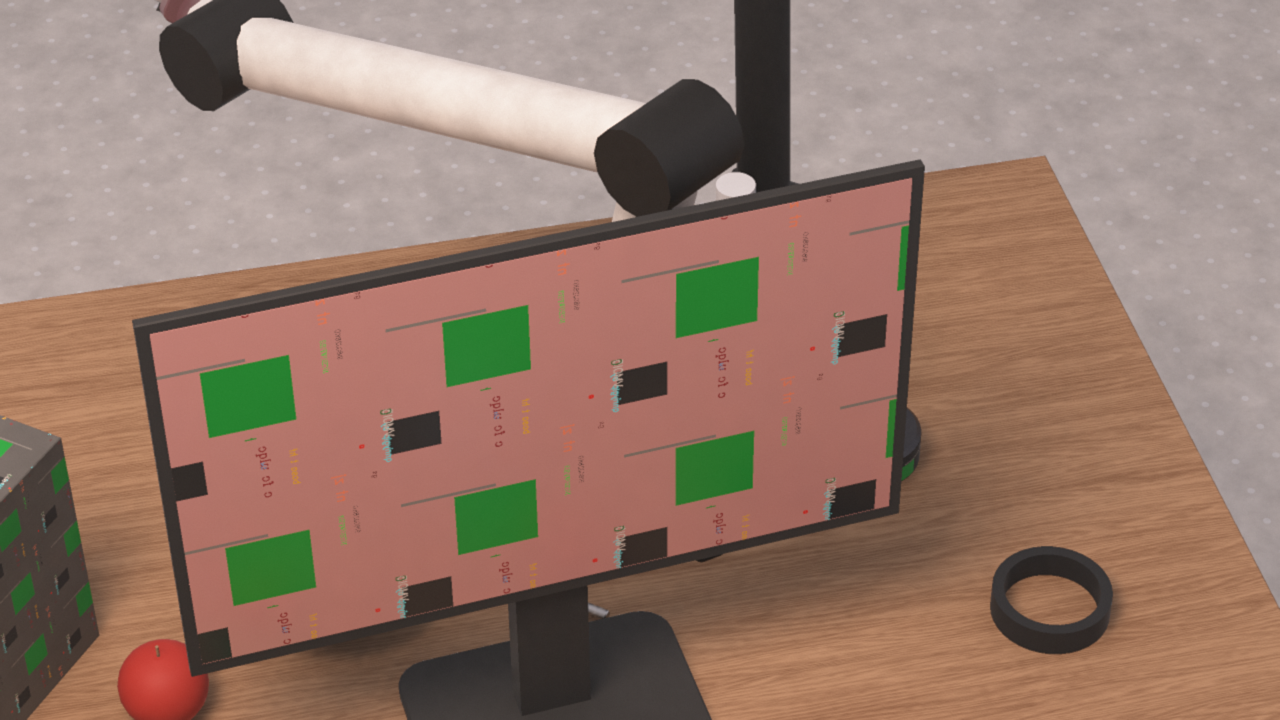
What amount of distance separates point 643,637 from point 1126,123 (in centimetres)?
204.3

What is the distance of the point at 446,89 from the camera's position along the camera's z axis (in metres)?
2.34

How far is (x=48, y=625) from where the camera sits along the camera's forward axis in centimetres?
221.3

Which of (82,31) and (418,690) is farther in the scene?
(82,31)

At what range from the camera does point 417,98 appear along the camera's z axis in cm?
235.3

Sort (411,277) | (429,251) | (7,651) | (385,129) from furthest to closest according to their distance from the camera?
1. (385,129)
2. (429,251)
3. (7,651)
4. (411,277)

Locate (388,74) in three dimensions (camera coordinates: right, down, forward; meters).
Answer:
(-0.204, -0.232, 2.366)

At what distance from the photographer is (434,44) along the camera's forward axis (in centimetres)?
426.9

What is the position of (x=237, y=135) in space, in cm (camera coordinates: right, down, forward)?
(-56.8, -31.7, 411.1)

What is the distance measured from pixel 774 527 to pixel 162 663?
471mm

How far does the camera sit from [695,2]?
434.4 cm

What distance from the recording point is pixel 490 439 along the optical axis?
6.561 feet

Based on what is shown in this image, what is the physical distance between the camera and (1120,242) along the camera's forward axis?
154.47 inches

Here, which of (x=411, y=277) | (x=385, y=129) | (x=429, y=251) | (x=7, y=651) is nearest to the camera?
(x=411, y=277)

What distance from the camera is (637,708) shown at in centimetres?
221.9

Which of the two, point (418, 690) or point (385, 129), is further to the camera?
point (385, 129)

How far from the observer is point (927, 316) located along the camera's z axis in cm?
256.7

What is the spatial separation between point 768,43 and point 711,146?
5.39 inches

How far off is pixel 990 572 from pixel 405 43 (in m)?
2.13

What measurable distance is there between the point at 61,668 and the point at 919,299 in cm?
82.4

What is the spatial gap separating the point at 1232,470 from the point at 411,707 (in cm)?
165.2

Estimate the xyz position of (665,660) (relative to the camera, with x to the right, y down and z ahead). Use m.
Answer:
(0.020, 0.233, 2.255)
